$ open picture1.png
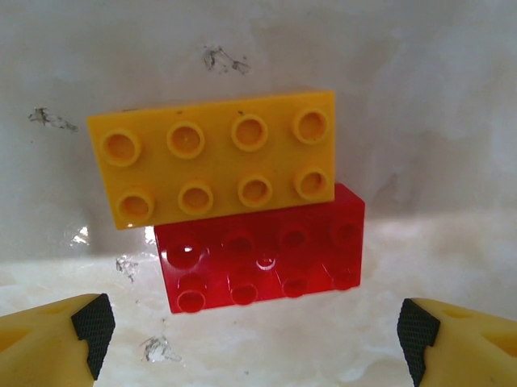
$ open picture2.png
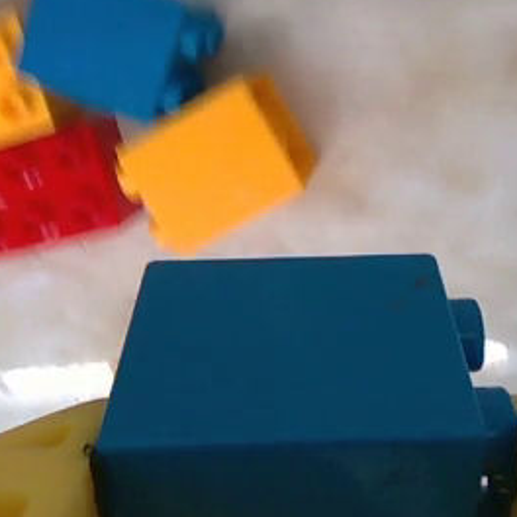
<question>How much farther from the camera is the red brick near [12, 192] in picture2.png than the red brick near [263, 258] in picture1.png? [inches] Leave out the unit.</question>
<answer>4.6</answer>
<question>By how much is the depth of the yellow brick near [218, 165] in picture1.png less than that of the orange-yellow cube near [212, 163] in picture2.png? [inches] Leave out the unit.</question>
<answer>4.2</answer>
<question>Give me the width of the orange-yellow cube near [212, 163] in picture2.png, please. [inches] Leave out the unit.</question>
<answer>1.3</answer>
